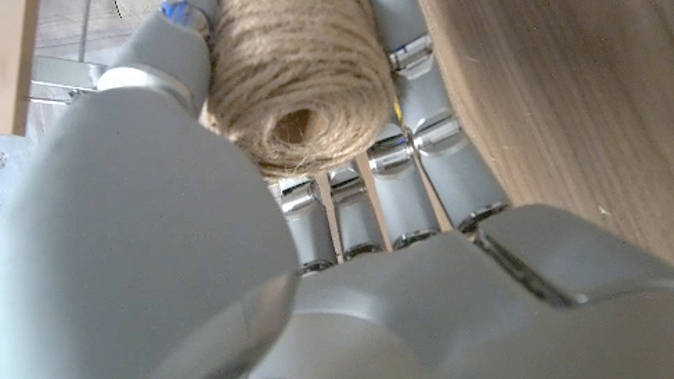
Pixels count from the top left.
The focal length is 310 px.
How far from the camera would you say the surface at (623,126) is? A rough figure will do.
0.18m
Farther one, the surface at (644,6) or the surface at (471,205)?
the surface at (644,6)
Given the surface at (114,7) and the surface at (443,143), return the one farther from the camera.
the surface at (114,7)
